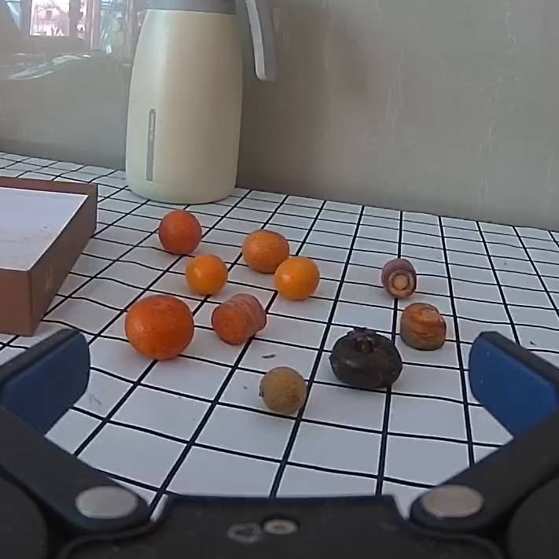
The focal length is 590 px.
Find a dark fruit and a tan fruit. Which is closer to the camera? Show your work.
Dark fruit: at (365, 358), depth ≈ 33.8 cm
Tan fruit: at (281, 390), depth ≈ 30.3 cm
Compare the depths: 30.3 < 33.8
Closer: tan fruit
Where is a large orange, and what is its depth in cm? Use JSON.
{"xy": [158, 326], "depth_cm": 33.9}
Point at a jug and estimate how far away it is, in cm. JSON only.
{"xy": [182, 86], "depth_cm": 63.3}
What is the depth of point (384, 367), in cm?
33.4
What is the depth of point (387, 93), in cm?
72.8
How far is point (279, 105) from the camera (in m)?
0.760
